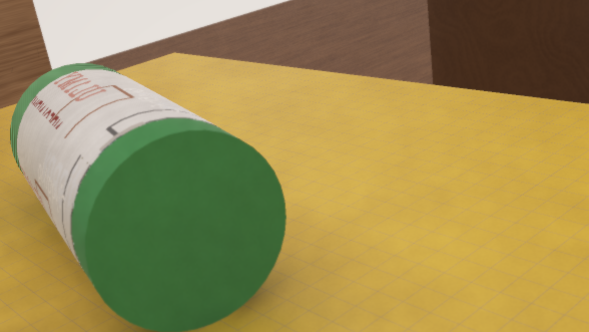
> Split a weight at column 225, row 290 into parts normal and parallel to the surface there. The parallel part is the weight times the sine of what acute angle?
about 90 deg
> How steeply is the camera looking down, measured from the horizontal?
about 21 deg
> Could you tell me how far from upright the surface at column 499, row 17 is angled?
about 0 deg
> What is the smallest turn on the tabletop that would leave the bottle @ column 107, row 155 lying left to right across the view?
about 61 deg
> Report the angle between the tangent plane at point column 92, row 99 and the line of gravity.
about 79 deg
